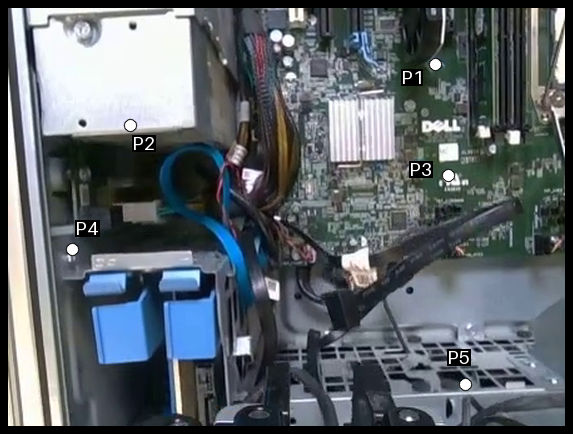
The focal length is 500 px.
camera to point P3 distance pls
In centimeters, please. 34.1 cm
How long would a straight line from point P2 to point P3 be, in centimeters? 22.5 cm
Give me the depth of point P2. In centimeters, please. 19.6 cm
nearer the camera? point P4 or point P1 point P4
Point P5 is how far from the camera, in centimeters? 28.2 cm
